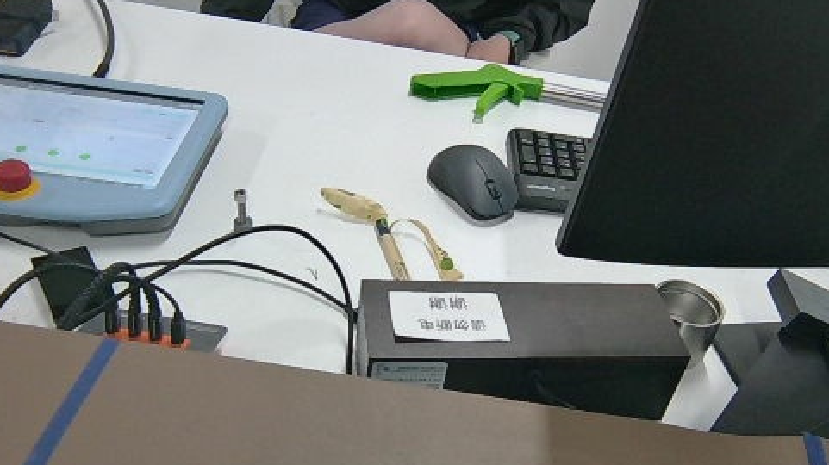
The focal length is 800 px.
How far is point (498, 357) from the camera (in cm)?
52.9
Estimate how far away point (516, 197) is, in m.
0.77
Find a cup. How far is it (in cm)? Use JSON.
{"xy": [695, 310], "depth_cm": 64.0}
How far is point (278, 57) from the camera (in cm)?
96.3
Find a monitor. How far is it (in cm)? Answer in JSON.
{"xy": [810, 55], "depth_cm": 42.2}
